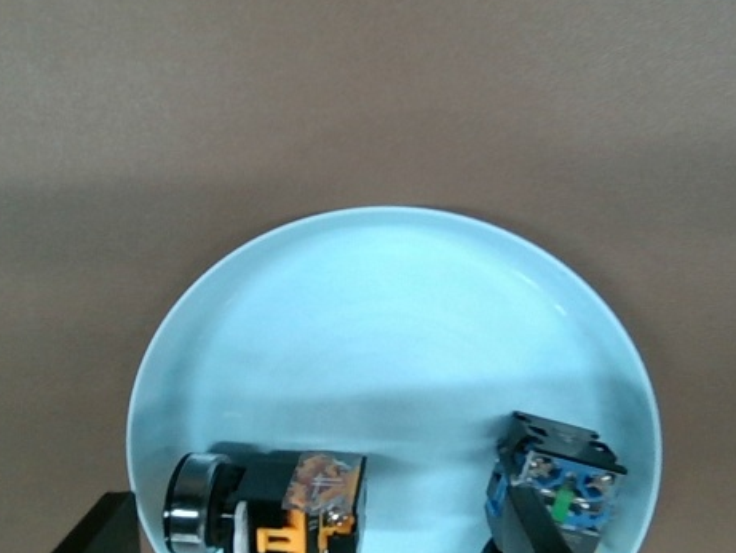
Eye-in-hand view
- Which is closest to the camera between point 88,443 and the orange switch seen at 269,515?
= orange switch seen at 269,515
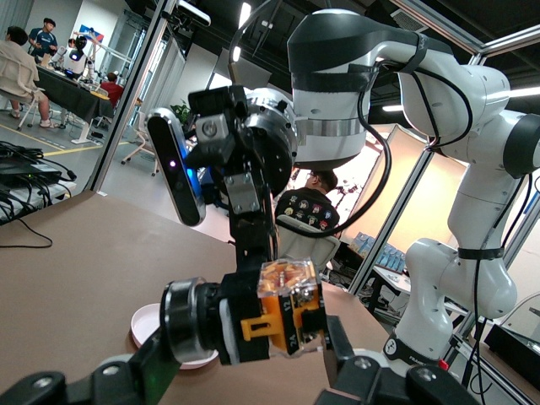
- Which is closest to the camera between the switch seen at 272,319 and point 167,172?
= switch seen at 272,319
